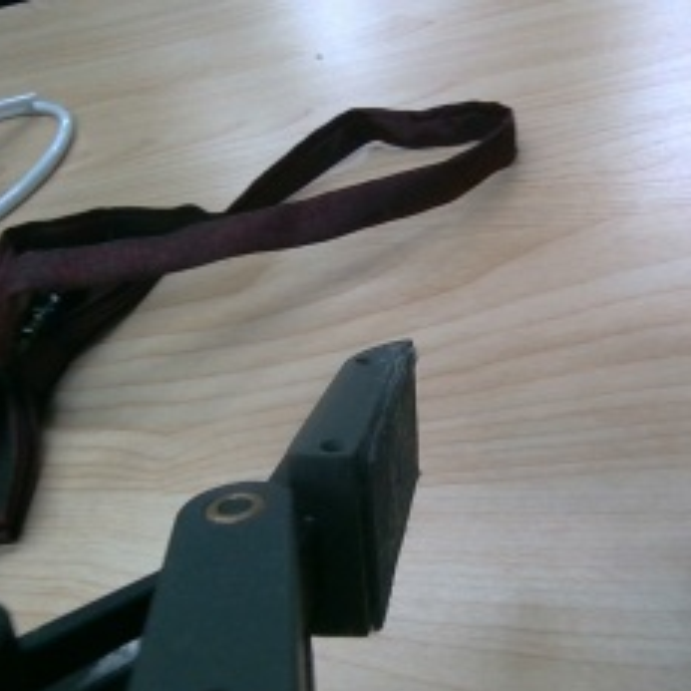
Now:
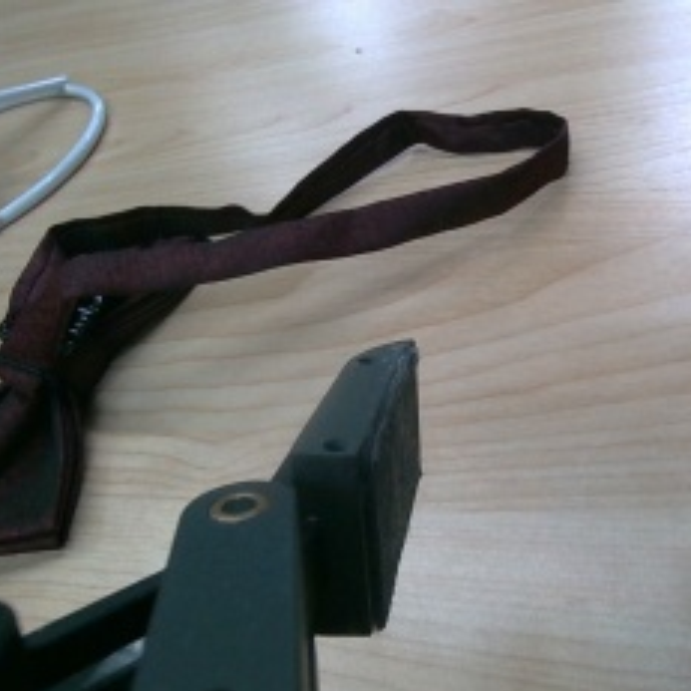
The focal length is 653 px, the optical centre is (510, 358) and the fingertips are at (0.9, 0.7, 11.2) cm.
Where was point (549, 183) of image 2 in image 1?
[496, 171]
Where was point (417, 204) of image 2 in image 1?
[363, 195]
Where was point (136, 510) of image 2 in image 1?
[88, 502]
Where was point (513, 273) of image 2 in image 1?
[461, 258]
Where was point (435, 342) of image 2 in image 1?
[383, 327]
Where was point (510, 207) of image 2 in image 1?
[458, 196]
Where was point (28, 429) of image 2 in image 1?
out of view
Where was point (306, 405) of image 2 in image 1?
[260, 394]
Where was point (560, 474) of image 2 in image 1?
[506, 448]
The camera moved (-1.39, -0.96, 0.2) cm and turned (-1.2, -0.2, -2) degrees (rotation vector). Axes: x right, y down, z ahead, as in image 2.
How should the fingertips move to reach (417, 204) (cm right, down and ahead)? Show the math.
In image 1: (363, 195)
Lens distortion: small
Corrected for the turn = (363, 195) rotated by (1.2, 0.2, 2) degrees = (371, 175)
Disparity in x = 371 - 417 = -46 px
Pixels from centre = 371 - 510 = -139 px
Depth = (focal length × move right - pixels from centre × move ahead) / disparity = (653 × (-1.39) - (-139) × 0.2) / (-46) = (-907.67 - (-27.8)) / (-46) = -879.87 / (-46) = 19.1 cm
Right of the camera = (x - centre x) × depth / focal length = (417 - 510) × 19.1 / 653 = -2.7 cm
Down from the camera = (y - centre y) × depth / focal length = (204 - 358) × 19.1 / 653 = -4.5 cm
From the fingertips = (right, down, depth) - fingertips = (-2.7, -4.5, 19.1) - (0.9, 0.7, 11.2) = (-3.6, -5.2, 7.9) cm
Between the fingers? no
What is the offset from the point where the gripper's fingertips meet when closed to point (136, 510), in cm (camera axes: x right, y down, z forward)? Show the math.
In image 1: (88, 502)
Lens distortion: small
Corrected for the turn = (88, 502) rotated by (1.2, 0.2, 2) degrees = (88, 473)
Disparity in x = 88 - 136 = -48 px
Pixels from centre = 88 - 510 = -422 px
Depth = (focal length × move right - pixels from centre × move ahead) / disparity = (653 × (-1.39) - (-422) × 0.2) / (-48) = (-907.67 - (-84.4)) / (-48) = -823.27 / (-48) = 17.2 cm
Right of the camera = (x - centre x) × depth / focal length = (136 - 510) × 17.2 / 653 = -9.9 cm
Down from the camera = (y - centre y) × depth / focal length = (510 - 358) × 17.2 / 653 = 4.0 cm
From the fingertips = (right, down, depth) - fingertips = (-9.9, 4.0, 17.2) - (0.9, 0.7, 11.2) = (-10.8, 3.3, 6.0) cm
Between the fingers? no
